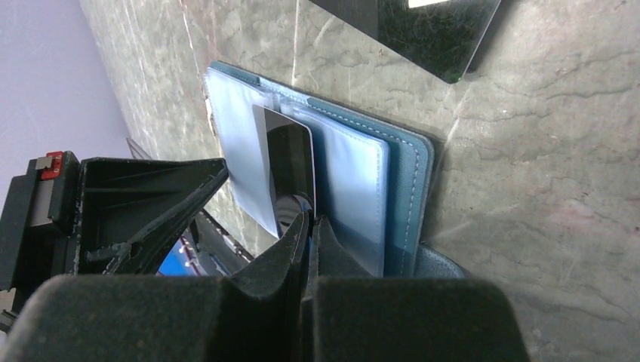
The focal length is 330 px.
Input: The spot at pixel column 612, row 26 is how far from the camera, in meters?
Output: 0.059 meters.
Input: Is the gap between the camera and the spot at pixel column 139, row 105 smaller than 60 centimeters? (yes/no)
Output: Yes.
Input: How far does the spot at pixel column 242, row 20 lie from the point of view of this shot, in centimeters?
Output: 15.9 centimeters.
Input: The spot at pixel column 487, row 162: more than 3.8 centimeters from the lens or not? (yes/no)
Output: Yes.
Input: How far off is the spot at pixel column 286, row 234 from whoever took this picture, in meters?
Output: 0.114 meters.
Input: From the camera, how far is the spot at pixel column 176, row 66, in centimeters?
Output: 26.4 centimeters.
